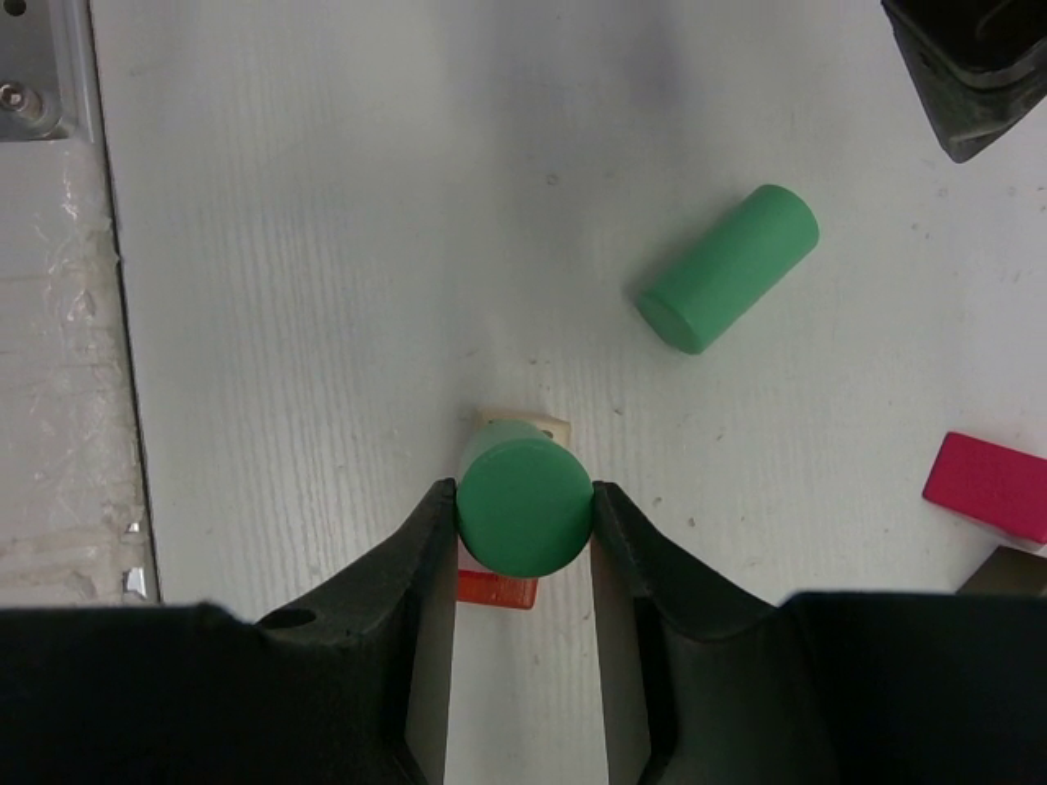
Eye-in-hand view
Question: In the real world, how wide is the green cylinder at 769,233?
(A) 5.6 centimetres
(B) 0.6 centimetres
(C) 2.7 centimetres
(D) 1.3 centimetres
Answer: C

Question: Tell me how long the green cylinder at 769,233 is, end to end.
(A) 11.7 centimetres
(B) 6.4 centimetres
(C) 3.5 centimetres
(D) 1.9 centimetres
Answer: B

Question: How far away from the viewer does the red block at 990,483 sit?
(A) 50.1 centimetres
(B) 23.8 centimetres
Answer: B

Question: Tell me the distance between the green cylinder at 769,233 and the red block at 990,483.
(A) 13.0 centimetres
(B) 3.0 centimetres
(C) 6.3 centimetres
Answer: A

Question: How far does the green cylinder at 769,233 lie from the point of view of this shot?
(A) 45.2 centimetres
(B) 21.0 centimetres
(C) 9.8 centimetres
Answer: B

